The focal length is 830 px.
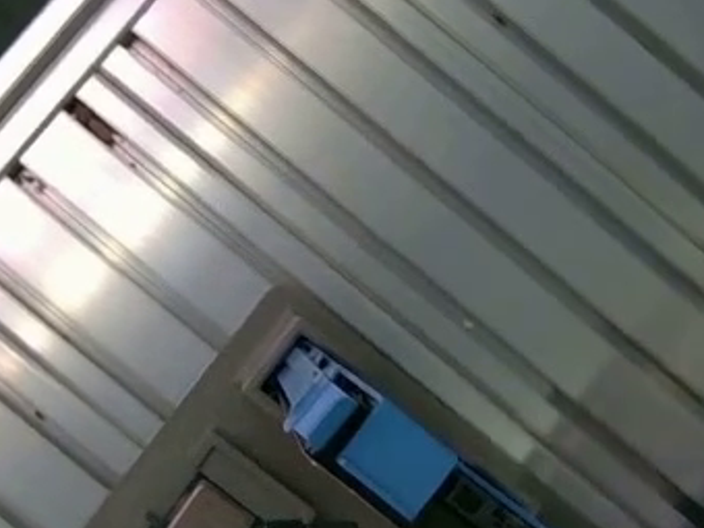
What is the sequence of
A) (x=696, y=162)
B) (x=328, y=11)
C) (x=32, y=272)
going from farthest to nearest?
(x=696, y=162) > (x=328, y=11) > (x=32, y=272)

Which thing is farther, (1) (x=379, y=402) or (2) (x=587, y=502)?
(2) (x=587, y=502)

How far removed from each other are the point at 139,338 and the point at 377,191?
12.9 cm

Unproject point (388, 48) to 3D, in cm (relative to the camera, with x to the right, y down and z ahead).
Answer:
(1.6, -10.2, 39.0)

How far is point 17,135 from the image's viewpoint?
36.0 centimetres

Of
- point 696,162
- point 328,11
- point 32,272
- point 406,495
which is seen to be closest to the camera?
point 406,495

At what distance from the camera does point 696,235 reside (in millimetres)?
410

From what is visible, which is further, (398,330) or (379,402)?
(398,330)

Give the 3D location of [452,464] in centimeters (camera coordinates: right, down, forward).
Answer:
(2.6, 5.4, 22.5)

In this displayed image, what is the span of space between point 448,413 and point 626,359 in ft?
0.29

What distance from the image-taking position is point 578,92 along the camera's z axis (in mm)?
404

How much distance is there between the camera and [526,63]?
0.40 metres

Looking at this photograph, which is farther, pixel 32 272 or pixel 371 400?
pixel 32 272

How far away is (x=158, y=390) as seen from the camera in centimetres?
37.0

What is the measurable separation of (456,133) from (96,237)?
17.5 cm

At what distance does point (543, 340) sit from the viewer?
397 millimetres

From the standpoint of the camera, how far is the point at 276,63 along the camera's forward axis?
0.38m

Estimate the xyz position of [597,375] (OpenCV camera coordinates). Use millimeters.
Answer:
(113, 52, 401)

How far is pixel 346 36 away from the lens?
0.39 metres

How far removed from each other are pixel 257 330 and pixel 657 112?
0.22m

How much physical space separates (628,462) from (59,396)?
26.6cm

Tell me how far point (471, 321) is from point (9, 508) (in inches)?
9.00

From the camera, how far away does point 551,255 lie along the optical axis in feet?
1.31
